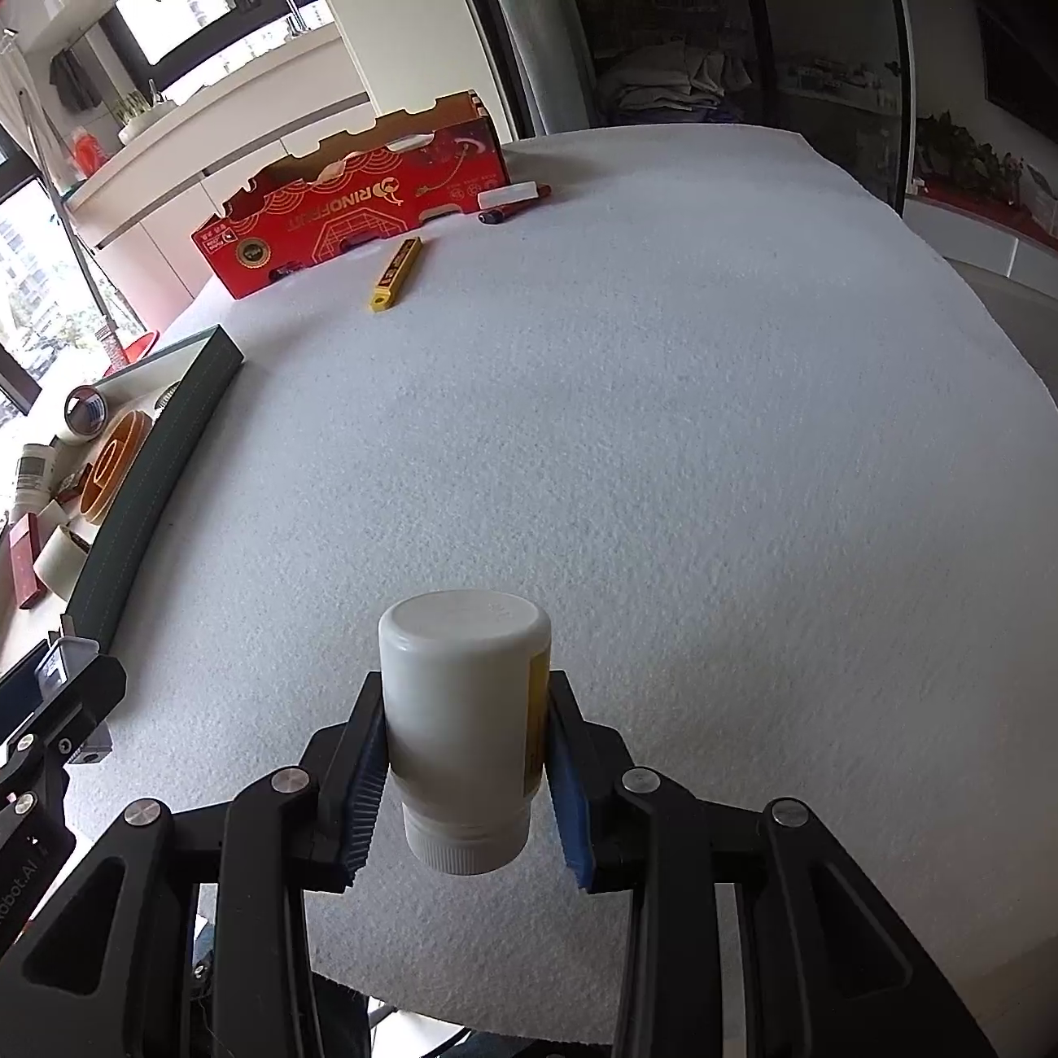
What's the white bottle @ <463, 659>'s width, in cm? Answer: The white bottle @ <463, 659>: about 3.1 centimeters.
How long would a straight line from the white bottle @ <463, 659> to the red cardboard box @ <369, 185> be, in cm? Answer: I get 42.0 centimeters.
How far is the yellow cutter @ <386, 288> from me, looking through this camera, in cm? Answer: That's 30.5 centimeters.
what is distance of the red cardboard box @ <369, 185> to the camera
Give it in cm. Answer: About 33.2 centimeters from the camera.
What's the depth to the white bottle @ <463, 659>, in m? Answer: Its depth is about 0.085 meters.
